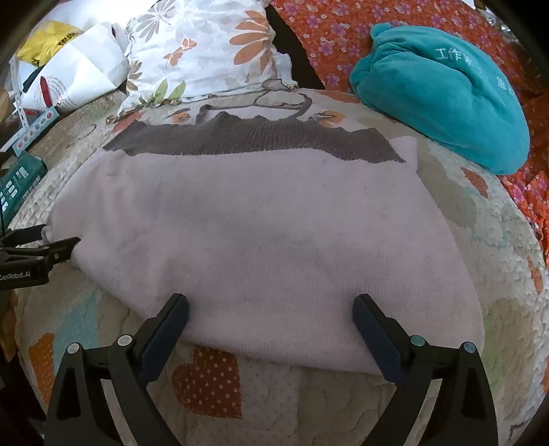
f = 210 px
Q: How far into the scene is point <136, 295>, counting from the camera, in mm? Tell me briefly.
A: Looks like 104 mm.
Q: What depth does the camera see point <376, 297> at, in mm? Answer in a sentence.
A: It's 99 mm away.
Q: If you stretched a string from point <316, 321> straight to point <220, 129>, how long would it be, in mm? Tell me briefly.
A: Roughly 195 mm in a straight line.
Q: Let me know the depth of point <316, 321>. [mm] Tell me briefly.
A: Depth: 96 mm.
Q: What's the depth to point <381, 399>, in mm? Answer in a sentence.
A: The depth is 74 mm.
Q: Tell me how far into the scene point <167, 100> sits, measured from the camera. [mm] Answer in a sentence.
A: It's roughly 349 mm from the lens.
Q: Point <335, 231> vs point <220, 129>: is the first one nearer the camera? Yes or no?
A: Yes
